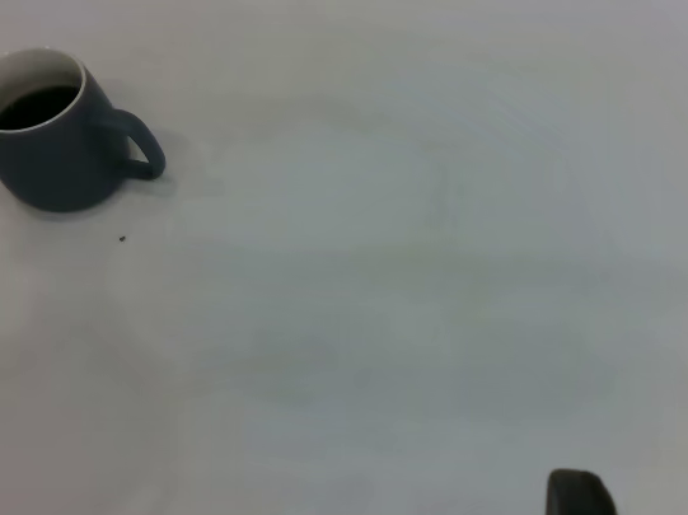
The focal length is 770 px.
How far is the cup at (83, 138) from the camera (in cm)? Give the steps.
Real span ≈ 10.2 cm
Edge pixels: (83, 64), (83, 209)
Span in the image = 209 − 64 = 145 px
Distance from the camera = focal length × real span / span in the image = 770 × 10.2 / 145 = 54.2 cm
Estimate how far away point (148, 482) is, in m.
0.471
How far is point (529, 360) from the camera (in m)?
0.513
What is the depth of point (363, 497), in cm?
46.7
